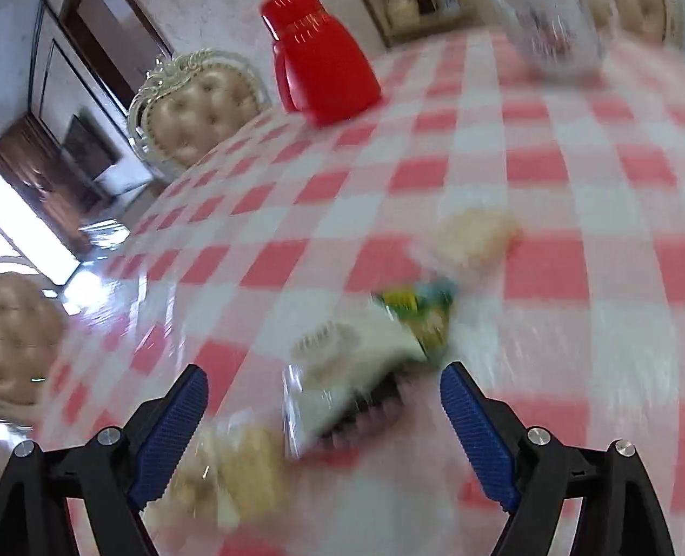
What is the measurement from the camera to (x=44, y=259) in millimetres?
3269

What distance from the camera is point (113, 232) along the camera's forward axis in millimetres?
2663

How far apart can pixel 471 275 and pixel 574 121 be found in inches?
8.96

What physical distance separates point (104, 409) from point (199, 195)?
39.7 centimetres

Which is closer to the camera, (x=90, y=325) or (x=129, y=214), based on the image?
(x=90, y=325)

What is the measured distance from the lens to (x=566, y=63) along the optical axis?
0.893 feet

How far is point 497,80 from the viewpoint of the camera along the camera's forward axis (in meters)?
0.372

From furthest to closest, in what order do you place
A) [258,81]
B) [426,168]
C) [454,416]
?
[258,81]
[426,168]
[454,416]

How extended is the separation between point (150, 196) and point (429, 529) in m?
3.164

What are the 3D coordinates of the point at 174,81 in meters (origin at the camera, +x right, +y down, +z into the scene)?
(-0.604, -0.726, 0.953)

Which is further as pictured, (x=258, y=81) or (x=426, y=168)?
(x=258, y=81)

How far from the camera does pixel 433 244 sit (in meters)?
0.228

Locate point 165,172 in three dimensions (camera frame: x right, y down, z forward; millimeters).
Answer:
(-621, -376, 1019)

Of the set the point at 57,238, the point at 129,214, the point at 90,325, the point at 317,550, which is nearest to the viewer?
the point at 317,550

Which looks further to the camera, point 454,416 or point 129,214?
point 129,214

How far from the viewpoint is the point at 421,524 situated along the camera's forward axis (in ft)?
0.383

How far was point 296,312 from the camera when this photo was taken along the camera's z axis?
0.795 feet

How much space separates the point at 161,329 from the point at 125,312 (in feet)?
0.411

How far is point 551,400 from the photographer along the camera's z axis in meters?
0.129

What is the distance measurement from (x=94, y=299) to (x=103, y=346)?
0.194 meters

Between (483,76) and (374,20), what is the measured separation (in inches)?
29.70

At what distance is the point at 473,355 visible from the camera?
16.4 cm

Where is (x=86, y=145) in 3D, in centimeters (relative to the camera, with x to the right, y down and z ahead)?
(-267.5, -142.2, 253.8)
